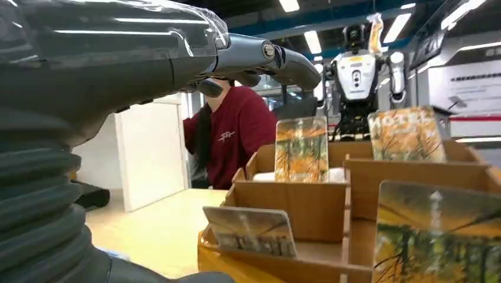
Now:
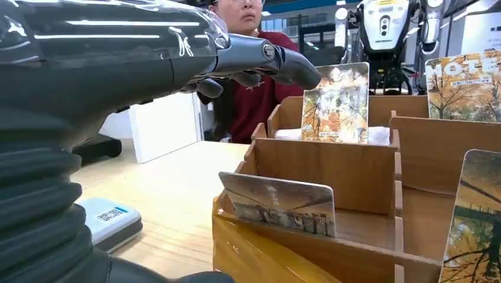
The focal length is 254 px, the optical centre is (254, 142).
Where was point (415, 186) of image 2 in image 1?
[370, 217]
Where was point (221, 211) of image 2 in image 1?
[205, 242]
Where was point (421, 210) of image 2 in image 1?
[374, 237]
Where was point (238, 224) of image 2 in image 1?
[220, 252]
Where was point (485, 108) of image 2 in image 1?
[414, 150]
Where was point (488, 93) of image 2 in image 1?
[415, 139]
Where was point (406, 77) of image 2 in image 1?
hidden
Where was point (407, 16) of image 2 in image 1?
[375, 70]
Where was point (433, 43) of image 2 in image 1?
[400, 93]
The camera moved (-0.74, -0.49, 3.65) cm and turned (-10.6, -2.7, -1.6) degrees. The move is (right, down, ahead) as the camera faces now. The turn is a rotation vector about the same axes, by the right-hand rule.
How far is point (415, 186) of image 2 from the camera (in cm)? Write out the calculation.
Same point in image 1: (370, 217)
Lens distortion: small
Corrected for the turn = (370, 217) rotated by (10.6, 2.7, 1.6) degrees = (379, 172)
Shift in x = 379 − 415 = -36 px
Pixels from centre = 379 − 254 = 125 px
Depth = (focal length × move right − pixels from centre × move ahead) / shift = (254 × (-0.74) − 125 × 3.65) / (-36) = (-187.96 − 456.25) / (-36) = -644.21 / (-36) = 17.9 cm
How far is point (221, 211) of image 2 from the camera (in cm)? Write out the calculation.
Same point in image 1: (205, 242)
Lens distortion: small
Corrected for the turn = (205, 242) rotated by (10.6, 2.7, 1.6) degrees = (218, 189)
Shift in y = 189 − 211 = -22 px
Pixels from centre = 189 − 142 = 47 px
Depth = (focal length × move down − pixels from centre × move ahead) / shift = (254 × (-0.49) − 47 × 3.65) / (-22) = (-124.46 − 171.55) / (-22) = -296.01 / (-22) = 13.5 cm
